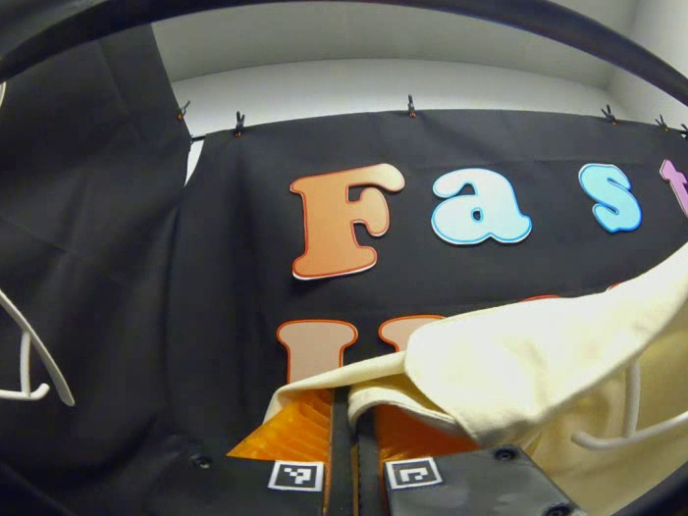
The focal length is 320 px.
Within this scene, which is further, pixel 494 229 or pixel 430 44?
pixel 430 44

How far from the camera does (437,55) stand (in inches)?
53.40

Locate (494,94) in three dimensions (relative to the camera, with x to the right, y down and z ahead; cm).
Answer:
(74.9, -89.6, 122.2)

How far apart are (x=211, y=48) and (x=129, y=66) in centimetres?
112.4

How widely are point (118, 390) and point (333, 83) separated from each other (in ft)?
4.921

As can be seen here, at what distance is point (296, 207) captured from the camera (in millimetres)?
701

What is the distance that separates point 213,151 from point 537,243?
0.917m

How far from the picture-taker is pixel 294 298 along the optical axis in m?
0.608

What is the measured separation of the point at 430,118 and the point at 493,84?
0.918 meters

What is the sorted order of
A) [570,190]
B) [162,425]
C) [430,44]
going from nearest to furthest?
[162,425]
[570,190]
[430,44]

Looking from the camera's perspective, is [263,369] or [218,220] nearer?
[263,369]

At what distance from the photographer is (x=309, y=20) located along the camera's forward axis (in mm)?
1107

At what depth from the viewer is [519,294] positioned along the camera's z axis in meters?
0.518

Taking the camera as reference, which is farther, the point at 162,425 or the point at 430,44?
the point at 430,44

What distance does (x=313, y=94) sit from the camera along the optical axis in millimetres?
1200

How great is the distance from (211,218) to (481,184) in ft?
2.148

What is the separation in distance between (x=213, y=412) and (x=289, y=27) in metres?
1.766

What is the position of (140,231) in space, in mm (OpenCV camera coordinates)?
(-453, -57, 593)

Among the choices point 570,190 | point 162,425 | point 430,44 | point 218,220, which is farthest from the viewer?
point 430,44

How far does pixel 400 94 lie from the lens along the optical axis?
3.973 feet

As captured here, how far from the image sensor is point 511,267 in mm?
546

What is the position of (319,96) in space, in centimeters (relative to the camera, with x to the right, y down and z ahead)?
(-10.8, -78.9, 119.0)

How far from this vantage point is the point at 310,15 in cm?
107.4
